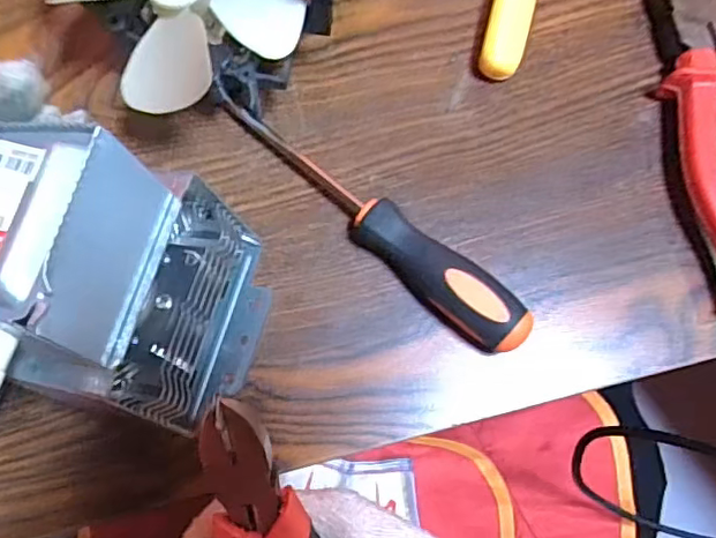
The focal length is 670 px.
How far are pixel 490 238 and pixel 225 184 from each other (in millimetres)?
134

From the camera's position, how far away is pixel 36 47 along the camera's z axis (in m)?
0.36

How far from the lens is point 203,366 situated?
11.04 inches

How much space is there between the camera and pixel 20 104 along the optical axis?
0.24m

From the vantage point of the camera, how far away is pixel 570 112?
35.7cm

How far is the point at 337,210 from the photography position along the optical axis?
34.2cm

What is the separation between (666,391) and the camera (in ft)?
3.44

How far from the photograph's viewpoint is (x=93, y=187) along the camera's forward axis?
22.0 cm

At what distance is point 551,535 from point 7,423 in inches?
15.79

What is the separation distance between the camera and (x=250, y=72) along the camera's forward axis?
31.6cm

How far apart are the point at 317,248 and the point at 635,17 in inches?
7.56

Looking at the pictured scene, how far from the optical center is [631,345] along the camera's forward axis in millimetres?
332

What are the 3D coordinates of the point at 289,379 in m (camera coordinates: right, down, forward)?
(-0.035, 0.056, 0.326)

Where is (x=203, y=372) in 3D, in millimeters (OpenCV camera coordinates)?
(-67, 45, 279)

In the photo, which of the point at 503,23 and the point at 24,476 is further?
the point at 503,23

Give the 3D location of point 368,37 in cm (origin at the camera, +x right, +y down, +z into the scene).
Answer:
(0.3, -11.2, 36.4)

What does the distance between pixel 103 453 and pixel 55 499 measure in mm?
34

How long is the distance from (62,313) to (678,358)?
277 mm

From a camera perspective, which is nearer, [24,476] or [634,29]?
[24,476]

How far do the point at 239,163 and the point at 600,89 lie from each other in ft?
0.59
